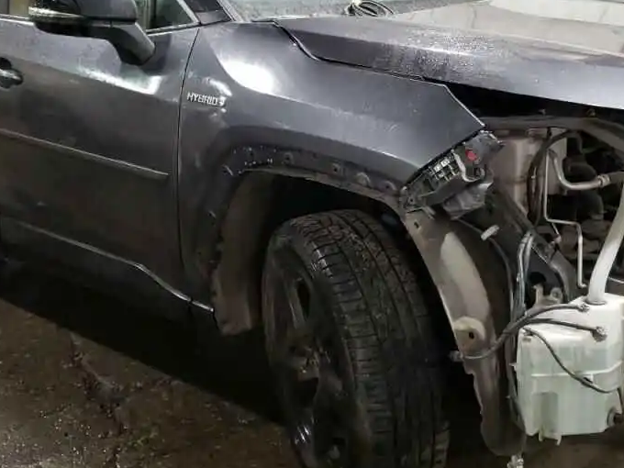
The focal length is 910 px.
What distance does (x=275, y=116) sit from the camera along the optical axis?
2.29 meters

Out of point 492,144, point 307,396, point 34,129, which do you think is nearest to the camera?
point 492,144

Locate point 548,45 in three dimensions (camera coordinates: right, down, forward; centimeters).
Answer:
(57, -45, 216)

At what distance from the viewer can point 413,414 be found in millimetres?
2256

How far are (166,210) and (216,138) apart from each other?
1.08 feet

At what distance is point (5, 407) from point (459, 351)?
172 cm

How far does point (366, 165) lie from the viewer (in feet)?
6.86

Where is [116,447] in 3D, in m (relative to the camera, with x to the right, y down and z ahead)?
(-0.61, 0.66, 2.85)

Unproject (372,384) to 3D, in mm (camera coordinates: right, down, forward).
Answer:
(146, 366, 2234)

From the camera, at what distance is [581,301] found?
2.03m

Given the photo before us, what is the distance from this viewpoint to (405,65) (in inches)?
84.6

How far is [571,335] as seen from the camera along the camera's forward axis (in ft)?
6.47

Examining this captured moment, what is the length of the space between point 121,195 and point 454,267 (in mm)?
1143

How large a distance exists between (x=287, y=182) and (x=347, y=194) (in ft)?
0.54

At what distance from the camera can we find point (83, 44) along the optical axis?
111 inches

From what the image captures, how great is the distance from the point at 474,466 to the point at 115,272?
1262mm

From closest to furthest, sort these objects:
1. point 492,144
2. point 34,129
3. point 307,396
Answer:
point 492,144
point 307,396
point 34,129

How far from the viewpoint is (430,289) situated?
236 cm

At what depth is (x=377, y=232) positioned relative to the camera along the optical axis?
2.32m

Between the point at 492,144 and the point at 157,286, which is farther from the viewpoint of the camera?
the point at 157,286

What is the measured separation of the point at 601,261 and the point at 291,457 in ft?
3.93

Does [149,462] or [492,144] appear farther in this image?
[149,462]
